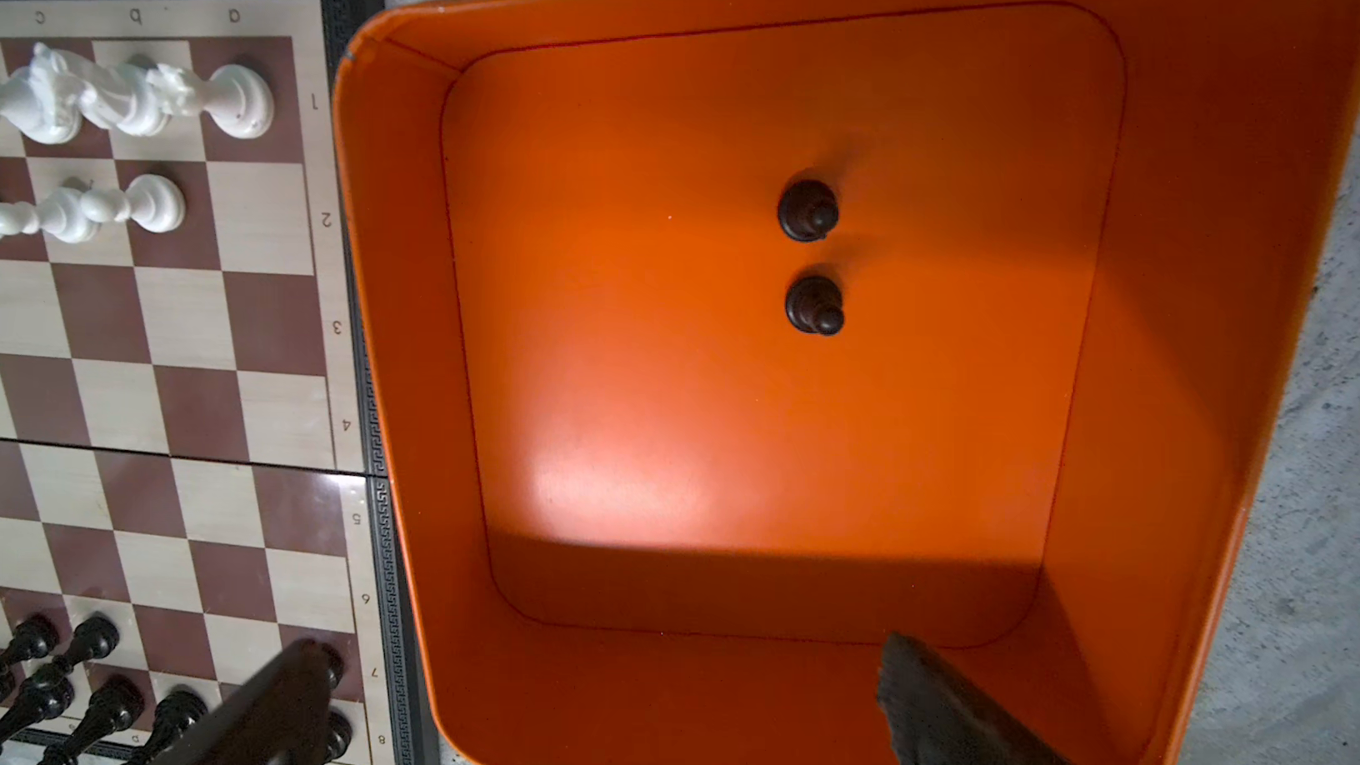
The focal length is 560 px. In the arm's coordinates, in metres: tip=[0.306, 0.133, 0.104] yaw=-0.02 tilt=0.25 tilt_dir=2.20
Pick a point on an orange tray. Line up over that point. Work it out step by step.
Orange tray: pixel (697, 492)
Going straight down, the gripper lands at: (639, 433)
Error right in the picture ≈ 0.019 m
Error up in the picture ≈ -0.019 m
Picture right, in the arm's axes = (cos(yaw), sin(yaw)) = (cos(-0.02), sin(-0.02)) = (1.000, -0.020)
Picture up, in the arm's axes = (-sin(yaw), cos(yaw)) = (0.020, 1.000)
Move = error right × picture right + error up × picture up = 0.019 × (1.000, -0.020) + (-0.019) × (0.020, 1.000) = (0.019, -0.019) m
Target = tip + move = (0.306, 0.133) + (0.019, -0.019) = (0.325, 0.114) m
Length of the move = √(0.019² + (-0.019)²) = 0.027 m
Already lined up (within 0.02 m)? 0.027 ≥ 0.02, so no
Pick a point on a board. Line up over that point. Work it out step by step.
Board: pixel (75, 430)
Going straight down, the gripper lands at: (639, 433)
Error right in the picture ≈ -0.200 m
Error up in the picture ≈ -0.006 m
Picture right, in the arm's axes = (cos(yaw), sin(yaw)) = (cos(-0.02), sin(-0.02)) = (1.000, -0.020)
Picture up, in the arm's axes = (-sin(yaw), cos(yaw)) = (0.020, 1.000)
Move = error right × picture right + error up × picture up = -0.200 × (1.000, -0.020) + (-0.006) × (0.020, 1.000) = (-0.200, -0.002) m
Target = tip + move = (0.306, 0.133) + (-0.200, -0.002) = (0.106, 0.131) m
Length of the move = √((-0.200)² + (-0.002)²) = 0.200 m
Already lined up (within 0.02 m)? 0.200 ≥ 0.02, so no
